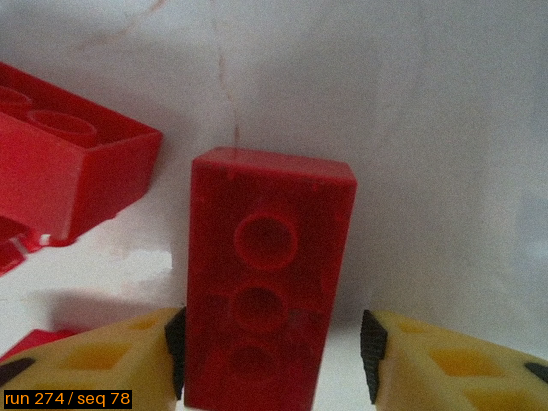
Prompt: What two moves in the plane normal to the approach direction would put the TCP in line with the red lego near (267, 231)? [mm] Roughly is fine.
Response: left: 2, then up: 31

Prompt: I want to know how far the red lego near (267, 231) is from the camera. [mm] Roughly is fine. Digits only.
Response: 80

